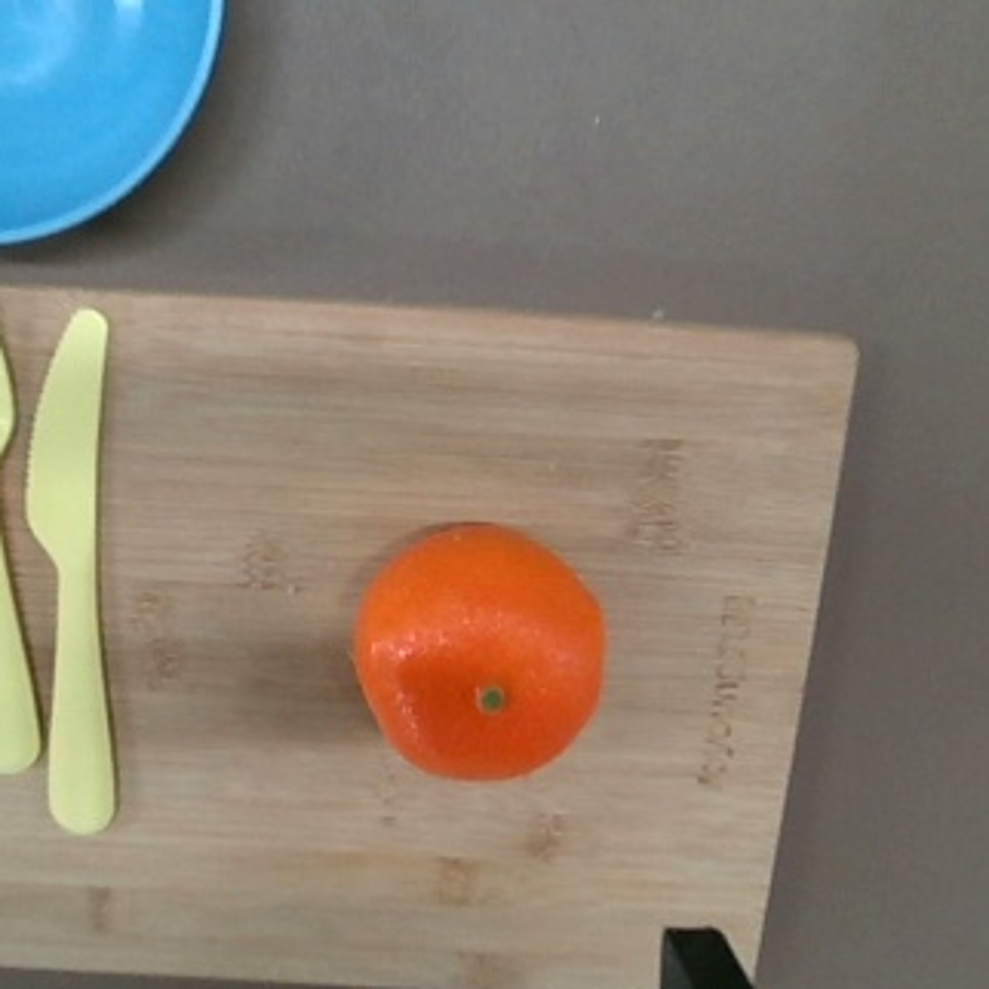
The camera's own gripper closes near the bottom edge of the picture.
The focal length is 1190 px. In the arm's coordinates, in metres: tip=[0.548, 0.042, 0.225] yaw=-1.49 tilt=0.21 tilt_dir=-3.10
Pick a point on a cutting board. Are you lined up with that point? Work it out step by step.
Cutting board: pixel (287, 437)
Going straight down, the gripper lands at: (358, 499)
Error right in the picture: about -0.021 m
Error up in the picture: about 0.020 m
Picture right, in the arm's axes = (cos(yaw), sin(yaw)) = (cos(-1.49), sin(-1.49)) = (0.081, -0.997)
Picture up, in the arm's axes = (-sin(yaw), cos(yaw)) = (0.997, 0.081)
Move = error right * picture right + error up * picture up = -0.021 * (0.081, -0.997) + 0.020 * (0.997, 0.081) = (0.018, 0.023) m
Goal = tip + move = (0.548, 0.042) + (0.018, 0.023) = (0.566, 0.065) m
Length of the move = sqrt(0.018^2 + 0.023^2) = 0.029 m
Lined up (within 0.02 m)? 0.029 >= 0.02, so no
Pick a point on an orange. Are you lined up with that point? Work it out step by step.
Orange: pixel (477, 646)
Going straight down, the gripper lands at: (358, 499)
Error right in the picture: about 0.034 m
Error up in the picture: about -0.027 m
Picture right, in the arm's axes = (cos(yaw), sin(yaw)) = (cos(-1.49), sin(-1.49)) = (0.081, -0.997)
Picture up, in the arm's axes = (-sin(yaw), cos(yaw)) = (0.997, 0.081)
Move = error right * picture right + error up * picture up = 0.034 * (0.081, -0.997) + (-0.027) * (0.997, 0.081) = (-0.024, -0.036) m
Goal = tip + move = (0.548, 0.042) + (-0.024, -0.036) = (0.524, 0.006) m
Length of the move = sqrt((-0.024)^2 + (-0.036)^2) = 0.043 m
Lined up (within 0.02 m)? 0.043 >= 0.02, so no
